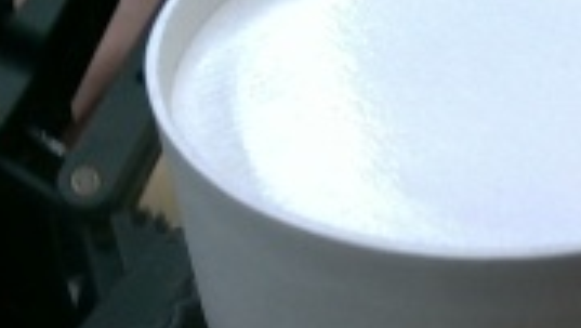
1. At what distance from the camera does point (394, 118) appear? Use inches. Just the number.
2.4
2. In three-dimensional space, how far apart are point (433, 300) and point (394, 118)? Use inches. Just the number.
0.7
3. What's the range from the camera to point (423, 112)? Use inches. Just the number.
2.4
